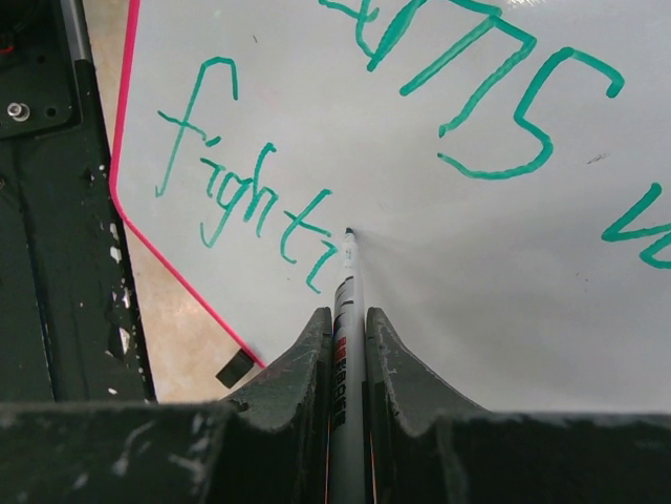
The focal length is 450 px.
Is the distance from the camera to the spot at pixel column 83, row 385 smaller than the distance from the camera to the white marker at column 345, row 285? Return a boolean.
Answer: False
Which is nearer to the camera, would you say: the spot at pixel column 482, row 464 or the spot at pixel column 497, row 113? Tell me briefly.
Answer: The spot at pixel column 482, row 464, I think.
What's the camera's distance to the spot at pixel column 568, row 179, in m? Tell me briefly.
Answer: The depth is 0.132m.
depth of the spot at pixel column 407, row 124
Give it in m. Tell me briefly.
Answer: Close to 0.156m.
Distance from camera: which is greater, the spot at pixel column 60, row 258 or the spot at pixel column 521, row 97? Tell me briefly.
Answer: Looks like the spot at pixel column 60, row 258.
